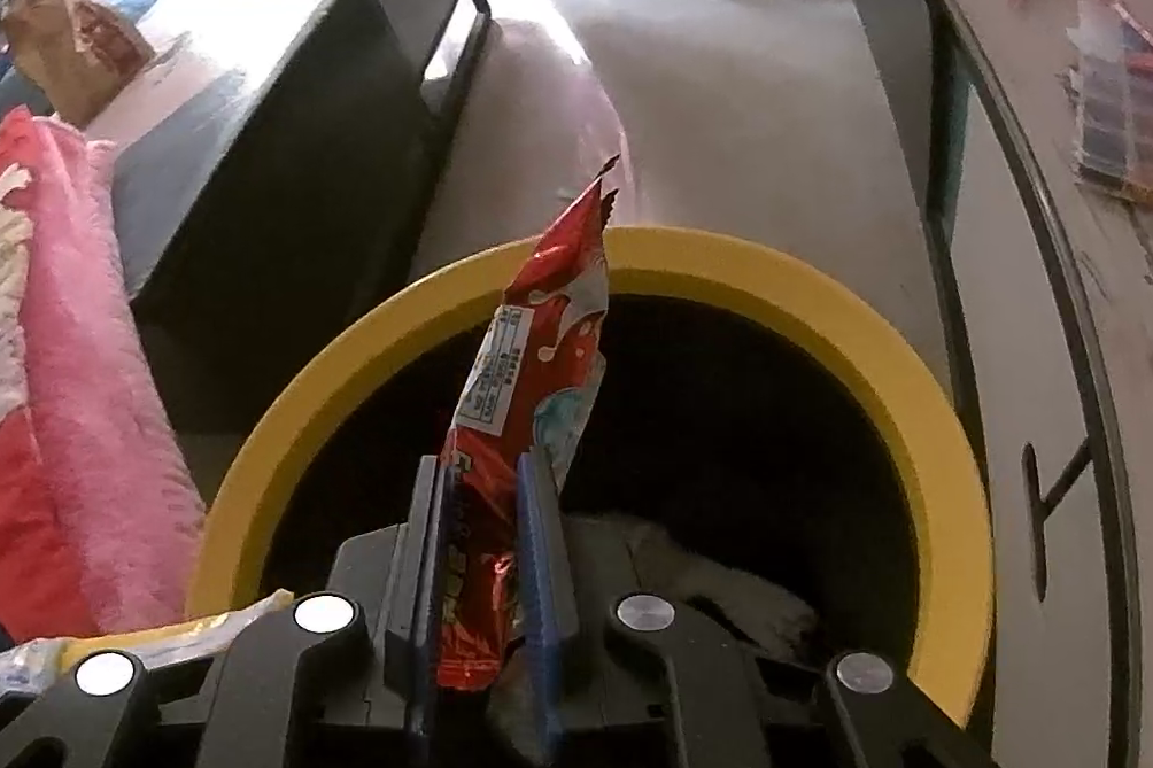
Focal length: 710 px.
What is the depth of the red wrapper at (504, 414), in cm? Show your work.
Actual span ≈ 2.5 cm
Edges: (460, 399), (578, 440)
Span in the image = √((578 - 460)² + (440 - 399)²) = 125 px
Depth = focal length · actual span / span in the image = 710 · 2.5 / 125 = 14.2 cm
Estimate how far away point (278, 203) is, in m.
0.792
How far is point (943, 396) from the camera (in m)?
0.179
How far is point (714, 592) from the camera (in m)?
0.340
